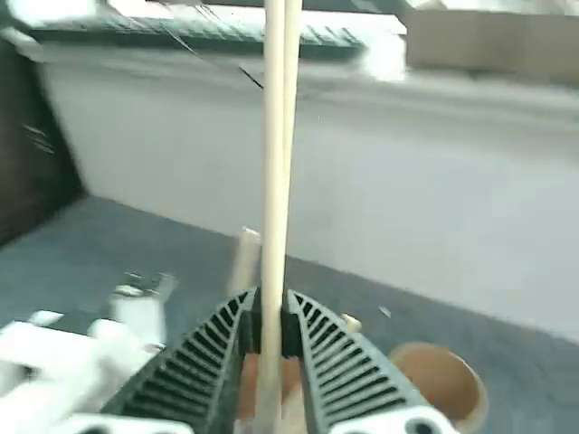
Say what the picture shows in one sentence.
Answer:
A gripper with ribbed fingers is at a thin, pale stick above a grey surface cluttered with blurry objects, in front of a pale wall.
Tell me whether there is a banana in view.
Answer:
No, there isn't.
Depth of the point at <443, 383> from the viewer in cm?
Answer:
38.3 cm
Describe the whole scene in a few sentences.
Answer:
A gripper with dark ribbed fingers points down toward a grey surface, with a thin pale stick upright between its fingers. White objects sit blurred at the lower left, and a round brownish-orange object is at the lower right. Behind them is a pale wall with a ledge holding more items.
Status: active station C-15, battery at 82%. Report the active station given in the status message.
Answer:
The active station is C-15.
